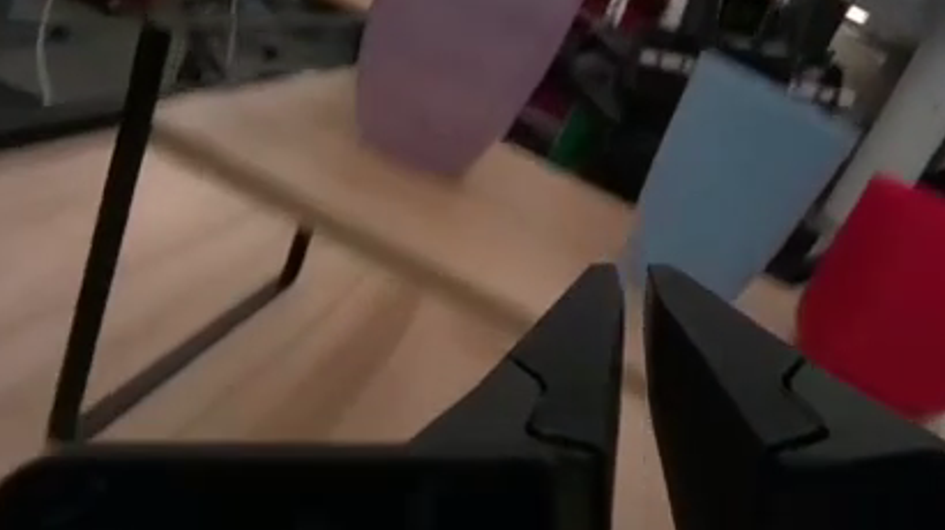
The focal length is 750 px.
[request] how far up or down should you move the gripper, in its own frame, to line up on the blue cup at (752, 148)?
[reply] down by 4.2 centimeters
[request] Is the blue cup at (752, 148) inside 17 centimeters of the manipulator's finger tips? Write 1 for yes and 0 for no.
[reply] 0
